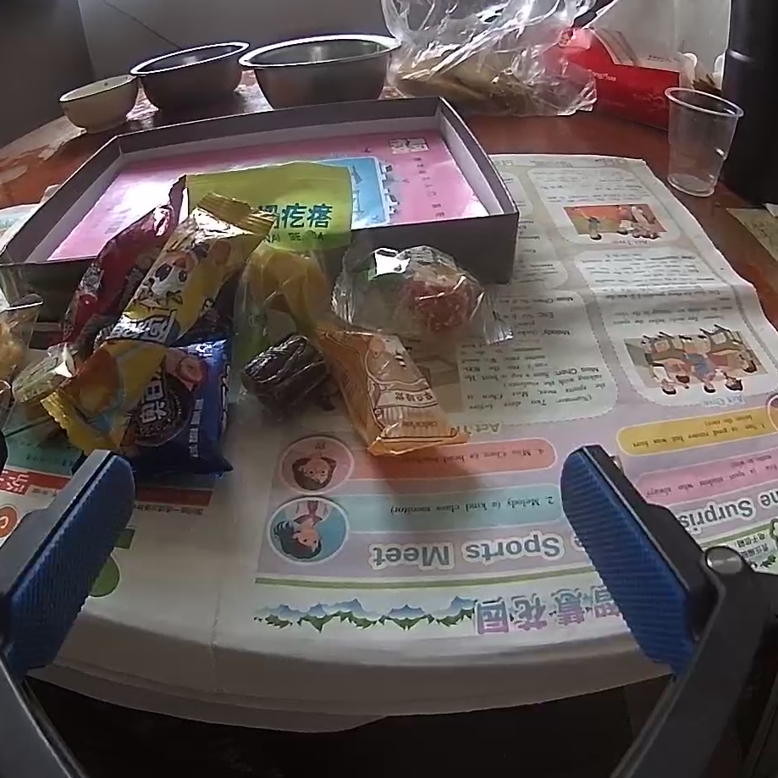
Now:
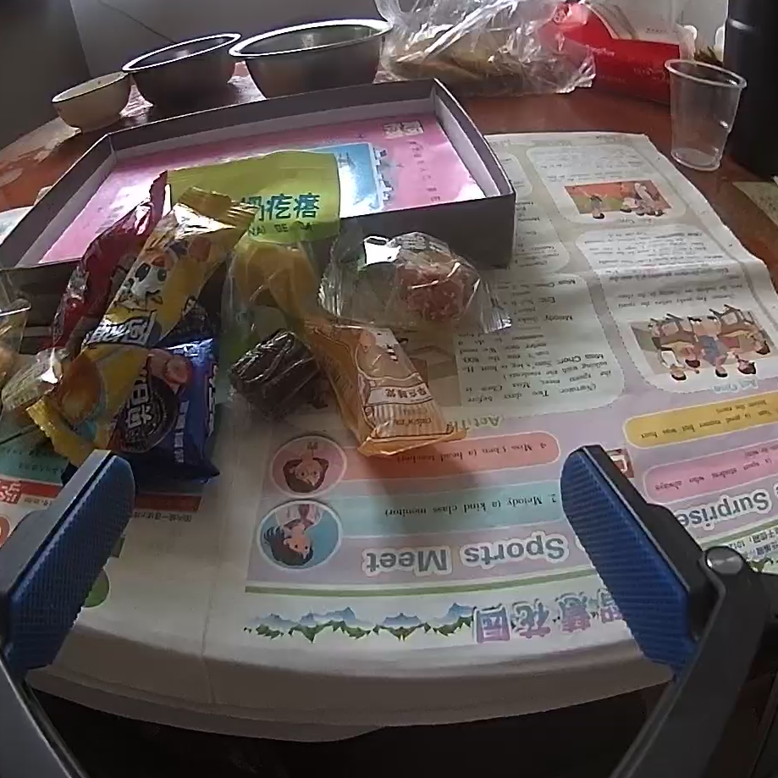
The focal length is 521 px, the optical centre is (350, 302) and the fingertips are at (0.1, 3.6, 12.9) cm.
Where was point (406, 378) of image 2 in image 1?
[414, 383]
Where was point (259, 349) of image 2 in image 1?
[272, 351]
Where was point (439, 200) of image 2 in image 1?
[444, 216]
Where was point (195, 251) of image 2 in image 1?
[216, 255]
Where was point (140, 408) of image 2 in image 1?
[154, 404]
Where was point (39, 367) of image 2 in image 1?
[51, 361]
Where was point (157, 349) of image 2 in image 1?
[173, 347]
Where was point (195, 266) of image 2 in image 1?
[214, 269]
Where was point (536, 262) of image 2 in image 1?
[535, 278]
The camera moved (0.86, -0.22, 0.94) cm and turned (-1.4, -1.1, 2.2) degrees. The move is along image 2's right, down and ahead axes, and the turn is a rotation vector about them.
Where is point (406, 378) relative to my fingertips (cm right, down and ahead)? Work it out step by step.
Same point in image 1: (414, 383)
Lens distortion: small
With the camera's turn undone = (414, 383) rotated by (1.4, 1.1, -2.2) degrees = (427, 368)
Parallax in x = 427 - 406 = 21 px
Pixels from centre = 427 - 350 = 77 px
Depth = (focal length * move right - pixels from centre * move ahead) / parallax = (521 * 0.86 - 77 * 0.94) / 21 = (448.06 - 72.38) / 21 = 375.68 / 21 = 17.9 cm
Right of the camera = (x - centre x) * depth / focal length = (406 - 350) * 17.9 / 521 = 1.9 cm
Down from the camera = (y - centre y) * depth / focal length = (378 - 302) * 17.9 / 521 = 2.6 cm
Offset = (right, down, depth) - fingertips = (1.9, 2.6, 17.9) - (0.1, 3.6, 12.9) = (1.8, -1.0, 5.0) cm
Would closing now pinch that exact spot? no
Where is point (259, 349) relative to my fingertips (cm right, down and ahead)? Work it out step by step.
Same point in image 1: (272, 351)
Lens distortion: small
With the camera's turn undone = (272, 351) rotated by (1.4, 1.1, -2.2) degrees = (284, 341)
Parallax in x = 284 - 259 = 25 px
Pixels from centre = 284 - 350 = -66 px
Depth = (focal length * move right - pixels from centre * move ahead) / parallax = (521 * 0.86 - (-66) * 0.94) / 25 = (448.06 - (-62.04)) / 25 = 510.1 / 25 = 20.4 cm
Right of the camera = (x - centre x) * depth / focal length = (259 - 350) * 20.4 / 521 = -3.6 cm
Down from the camera = (y - centre y) * depth / focal length = (349 - 302) * 20.4 / 521 = 1.8 cm
Offset = (right, down, depth) - fingertips = (-3.6, 1.8, 20.4) - (0.1, 3.6, 12.9) = (-3.7, -1.8, 7.5) cm
Would closing now pinch that exact spot? no
